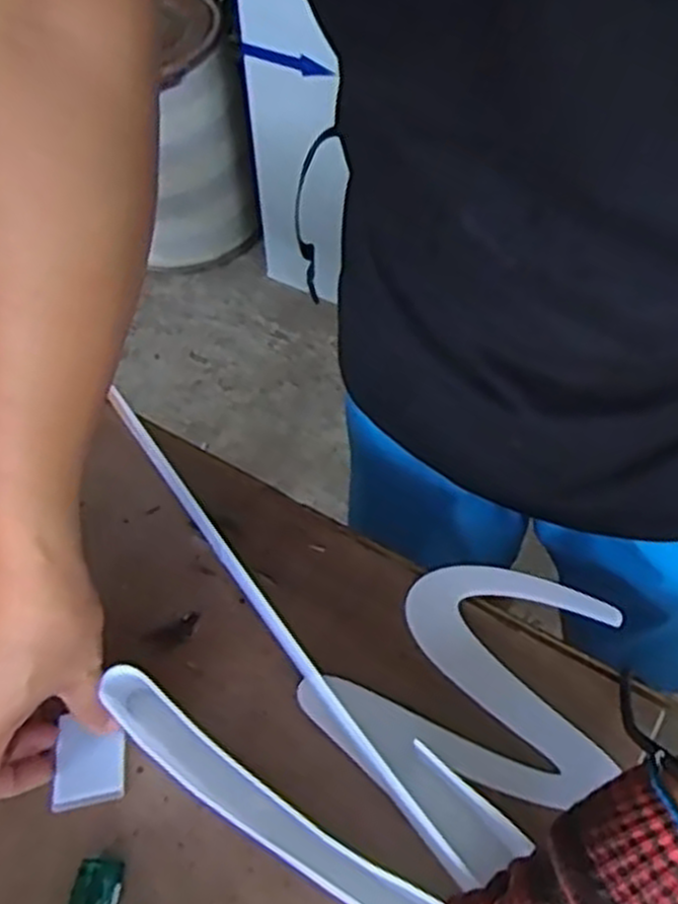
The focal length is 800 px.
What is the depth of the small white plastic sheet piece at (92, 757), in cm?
45.7
